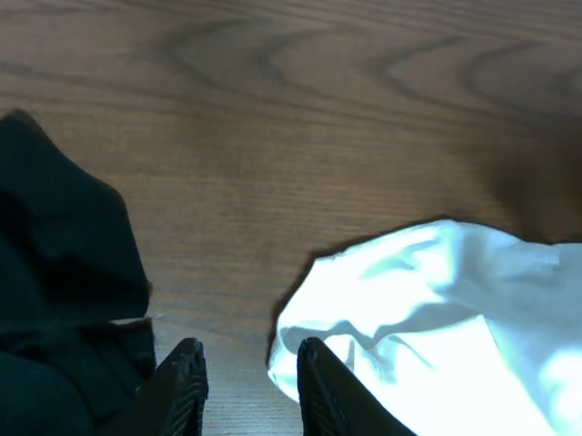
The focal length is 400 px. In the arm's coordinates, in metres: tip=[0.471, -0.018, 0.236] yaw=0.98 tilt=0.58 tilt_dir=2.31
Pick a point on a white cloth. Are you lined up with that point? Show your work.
White cloth: at (474, 320)
Spot straight below the gripper: (206, 288)
Offset right in the picture ~ 0.236 m
Offset up in the picture ~ -0.027 m
Picture right, in the arm's axes = (cos(yaw), sin(yaw)) = (cos(0.98), sin(0.98)) = (0.557, 0.830)
Picture up, in the arm's axes = (-sin(yaw), cos(yaw)) = (-0.830, 0.557)
Move = offset right * picture right + offset up * picture up = 0.236 * (0.557, 0.830) + (-0.027) * (-0.830, 0.557) = (0.154, 0.181) m
New position = tip + move = (0.471, -0.018) + (0.154, 0.181) = (0.625, 0.163) m
Length of the move = sqrt(0.154**2 + 0.181**2) = 0.238 m
Lined up (within 0.02 m)? 0.238 >= 0.02, so no
